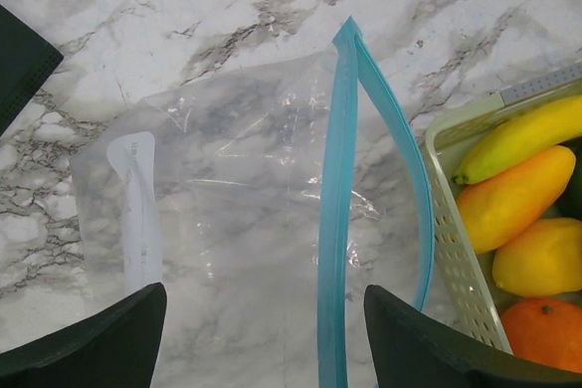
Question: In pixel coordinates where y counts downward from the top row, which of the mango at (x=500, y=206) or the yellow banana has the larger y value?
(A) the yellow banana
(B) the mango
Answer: B

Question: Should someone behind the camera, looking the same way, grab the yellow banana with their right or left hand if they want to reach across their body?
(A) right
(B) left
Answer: B

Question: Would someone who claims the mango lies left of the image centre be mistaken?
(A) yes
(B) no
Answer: A

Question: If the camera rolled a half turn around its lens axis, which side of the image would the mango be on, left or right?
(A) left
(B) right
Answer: A

